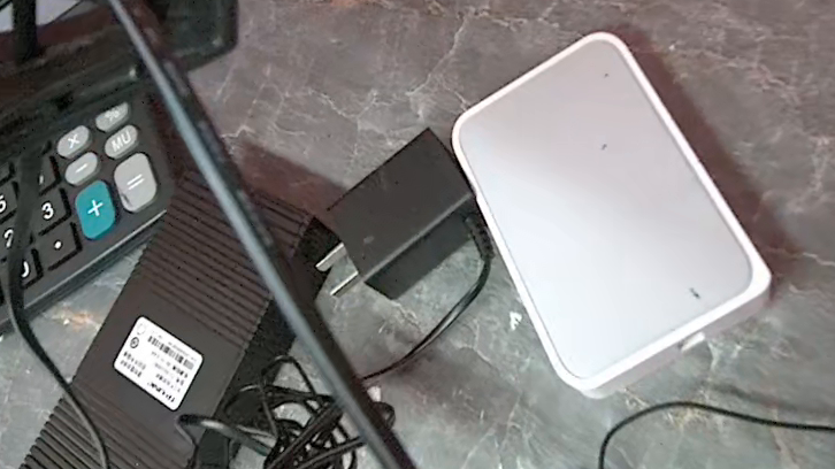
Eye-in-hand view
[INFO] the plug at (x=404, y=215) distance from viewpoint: 10.8 inches
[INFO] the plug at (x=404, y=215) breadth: 2.0 inches
